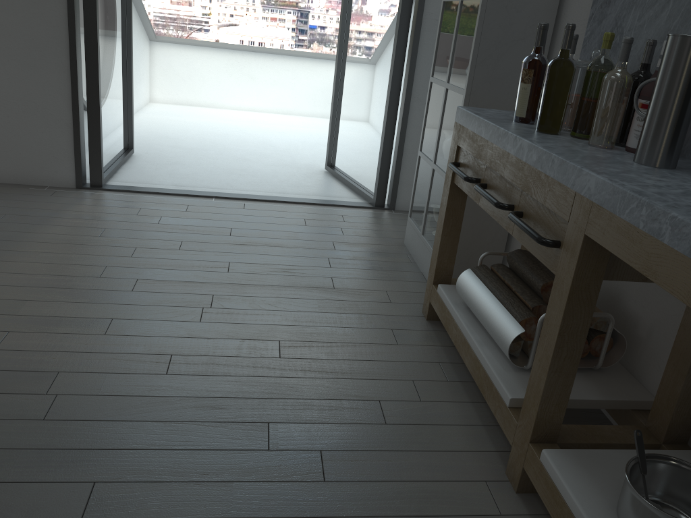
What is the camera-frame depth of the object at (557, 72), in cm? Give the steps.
Edges: (572, 23), (545, 133)
Real span across the line of sight ≈ 37.2 cm
Apparent span = √((572 − 545)² + (133 − 23)²) = 113 px
Focal length ≈ 600 px
Distance from the camera = focal length × real span / apparent span = 600 × 37.2 / 113 = 197.5 cm
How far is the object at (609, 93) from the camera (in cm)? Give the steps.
Edges: (628, 37), (601, 148)
Real span across the line of sight ≈ 34.5 cm
Apparent span = √((628 − 601)² + (148 − 37)²) = 114 px
Distance from the camera = focal length × real span / apparent span = 600 × 34.5 / 114 = 181.6 cm
